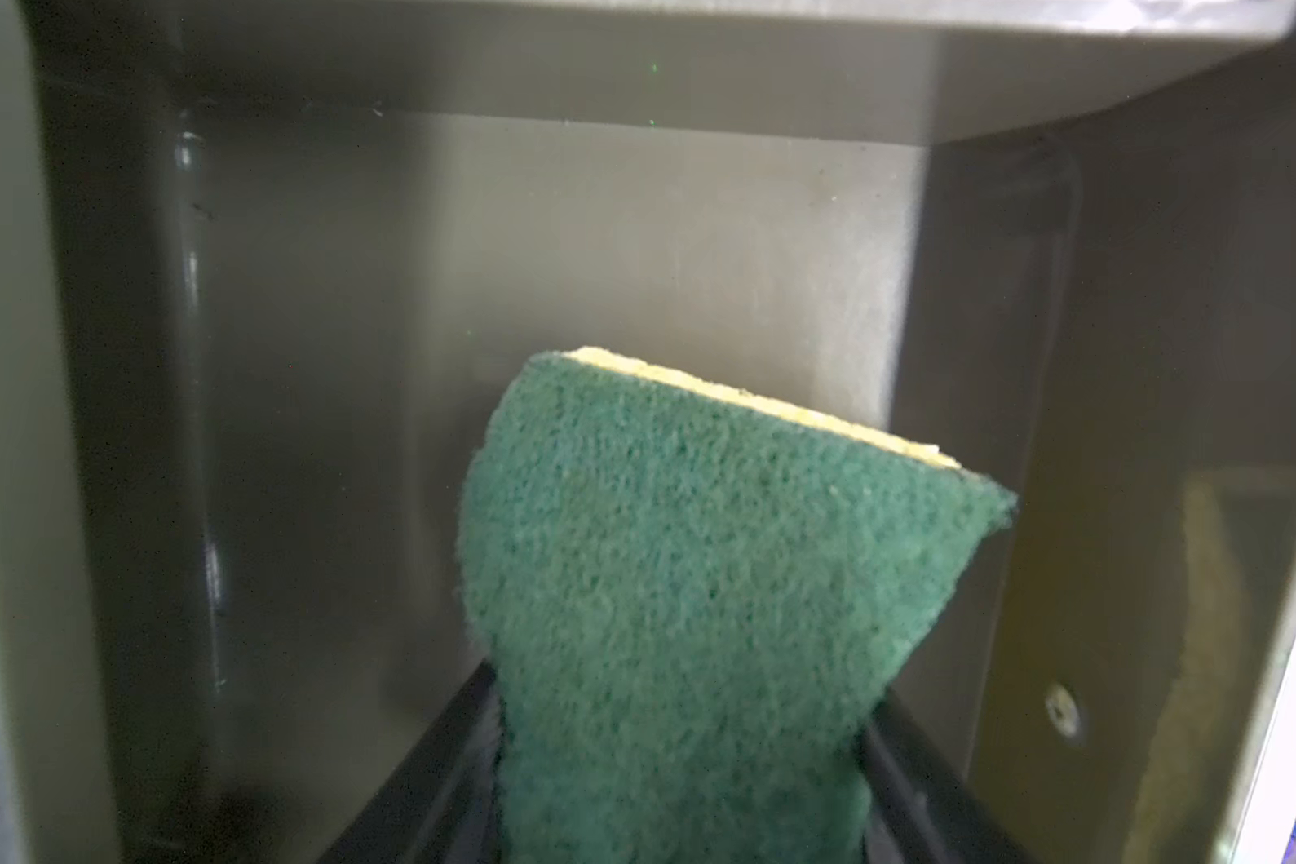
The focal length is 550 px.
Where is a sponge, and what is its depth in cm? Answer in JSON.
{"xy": [715, 549], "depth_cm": 7.3}
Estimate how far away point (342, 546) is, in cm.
13.2
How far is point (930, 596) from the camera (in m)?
0.070
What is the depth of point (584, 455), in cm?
7.5
